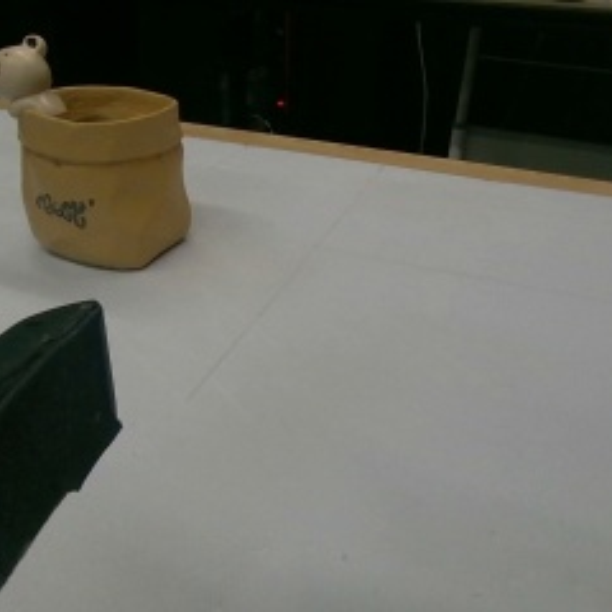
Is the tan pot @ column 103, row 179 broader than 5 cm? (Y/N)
Y
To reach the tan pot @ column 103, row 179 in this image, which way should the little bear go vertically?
Down
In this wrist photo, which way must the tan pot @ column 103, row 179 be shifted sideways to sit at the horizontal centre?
Right
